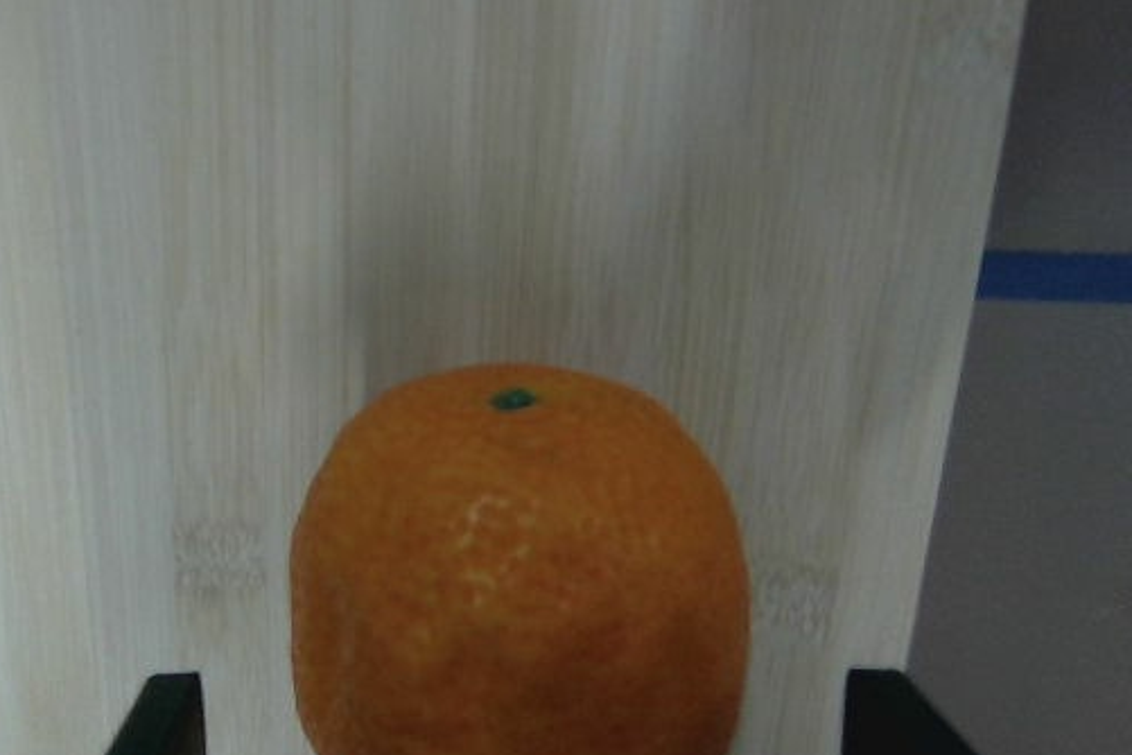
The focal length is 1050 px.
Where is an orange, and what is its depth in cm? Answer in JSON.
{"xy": [520, 577], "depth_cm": 12.9}
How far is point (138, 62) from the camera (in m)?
0.162
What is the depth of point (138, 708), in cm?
13.4
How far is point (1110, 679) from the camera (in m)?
0.207
